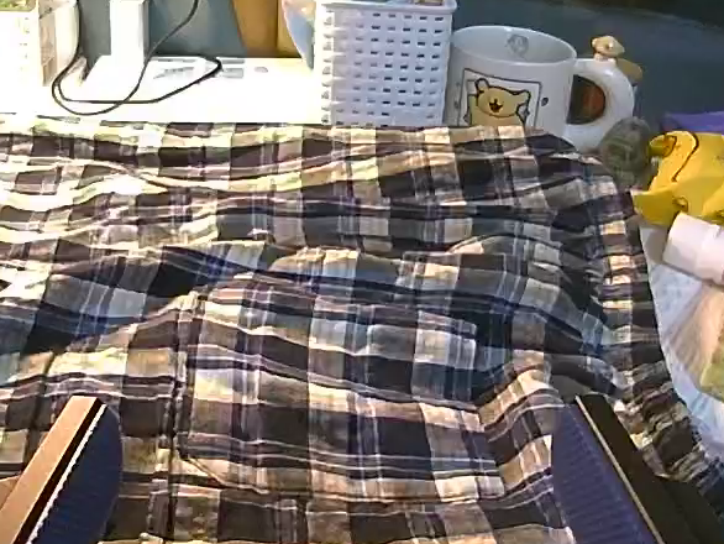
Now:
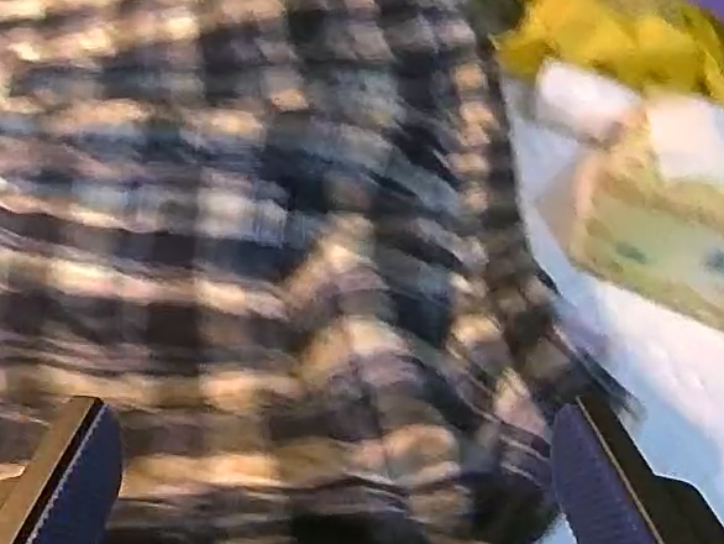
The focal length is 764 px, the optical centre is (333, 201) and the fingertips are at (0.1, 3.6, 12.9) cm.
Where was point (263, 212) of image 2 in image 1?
[458, 343]
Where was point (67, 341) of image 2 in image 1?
[320, 449]
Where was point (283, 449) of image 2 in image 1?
[504, 532]
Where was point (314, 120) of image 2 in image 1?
[496, 268]
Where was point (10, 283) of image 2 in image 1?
[261, 398]
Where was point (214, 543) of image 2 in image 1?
out of view
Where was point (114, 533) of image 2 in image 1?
out of view
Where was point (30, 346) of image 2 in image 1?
[289, 451]
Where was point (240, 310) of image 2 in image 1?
[451, 425]
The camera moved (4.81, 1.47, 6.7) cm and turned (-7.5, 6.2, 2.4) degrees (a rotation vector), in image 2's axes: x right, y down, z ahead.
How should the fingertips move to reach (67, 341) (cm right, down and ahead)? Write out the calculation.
Match in image 1: (320, 449)
Lens distortion: too large to triangulate
Depth ≈ 22.1 cm
Right of the camera ≈ -8.1 cm
Down from the camera ≈ 4.3 cm
Offset = (right, down, depth) - fingertips = (-8.1, 4.3, 22.1) - (0.1, 3.6, 12.9) = (-8.2, 0.7, 9.2) cm
Between the fingers? no
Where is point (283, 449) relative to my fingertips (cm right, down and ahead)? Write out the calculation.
Match in image 1: (504, 532)
Lens distortion: too large to triangulate
Depth ≈ 19.2 cm
Right of the camera ≈ -1.3 cm
Down from the camera ≈ 6.5 cm
Offset = (right, down, depth) - fingertips = (-1.3, 6.5, 19.2) - (0.1, 3.6, 12.9) = (-1.4, 2.9, 6.3) cm
Between the fingers? no
